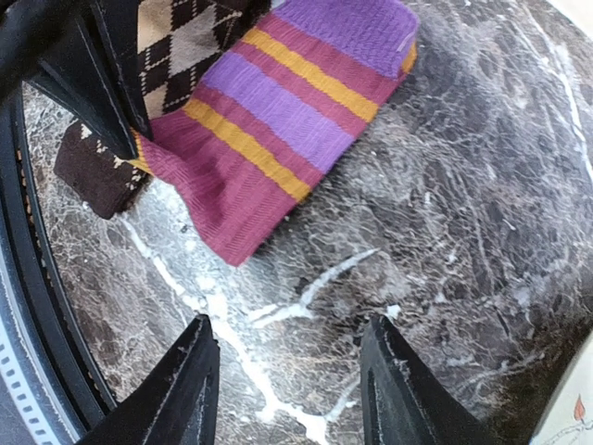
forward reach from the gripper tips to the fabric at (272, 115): 9.9 cm
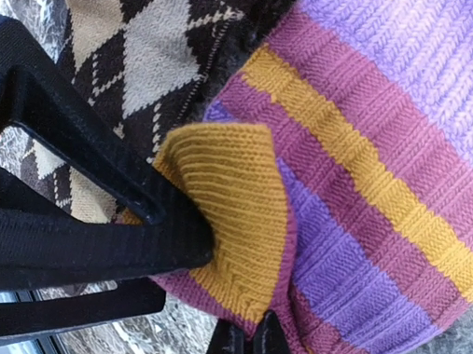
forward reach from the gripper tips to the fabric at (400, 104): 1.7 cm
